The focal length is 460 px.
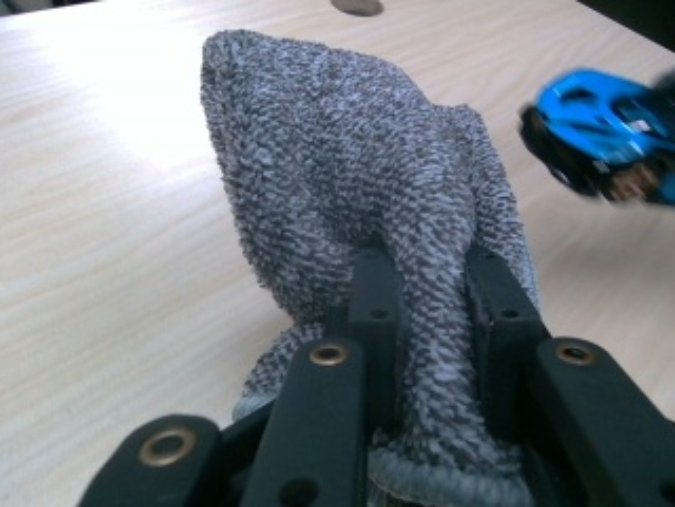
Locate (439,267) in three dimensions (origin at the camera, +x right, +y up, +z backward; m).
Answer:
(0.020, -0.003, -0.089)

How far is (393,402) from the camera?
0.251 feet

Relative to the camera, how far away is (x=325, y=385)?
63 millimetres

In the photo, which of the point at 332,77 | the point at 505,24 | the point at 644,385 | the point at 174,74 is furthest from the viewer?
the point at 505,24

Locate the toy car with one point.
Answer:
(663, 144)

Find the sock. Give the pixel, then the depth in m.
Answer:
(378, 191), 0.101 m

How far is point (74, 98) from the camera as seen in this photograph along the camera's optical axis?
0.963ft

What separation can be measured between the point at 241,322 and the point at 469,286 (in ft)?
0.474

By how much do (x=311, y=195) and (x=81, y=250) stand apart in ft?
0.541

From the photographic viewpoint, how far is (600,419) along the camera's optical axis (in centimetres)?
5.3

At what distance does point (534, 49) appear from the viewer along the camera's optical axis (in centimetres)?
40.7

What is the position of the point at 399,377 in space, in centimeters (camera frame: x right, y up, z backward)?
(1.1, -2.1, -7.8)

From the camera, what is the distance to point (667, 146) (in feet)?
0.522

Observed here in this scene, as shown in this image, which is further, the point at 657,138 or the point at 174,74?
the point at 174,74

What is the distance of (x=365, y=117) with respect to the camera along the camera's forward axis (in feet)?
0.385

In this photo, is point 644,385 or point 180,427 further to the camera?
point 644,385

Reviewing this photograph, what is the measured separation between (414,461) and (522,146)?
0.950ft

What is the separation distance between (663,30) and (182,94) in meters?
0.518

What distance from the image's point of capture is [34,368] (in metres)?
0.191
